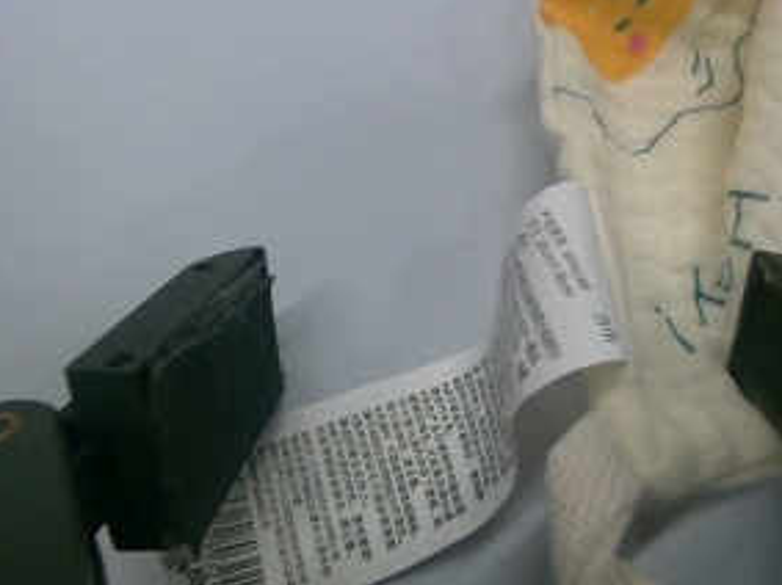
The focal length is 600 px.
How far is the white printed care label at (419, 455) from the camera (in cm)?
9.5
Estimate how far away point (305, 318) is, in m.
0.105
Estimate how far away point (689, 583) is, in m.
0.090
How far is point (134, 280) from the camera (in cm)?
10.7
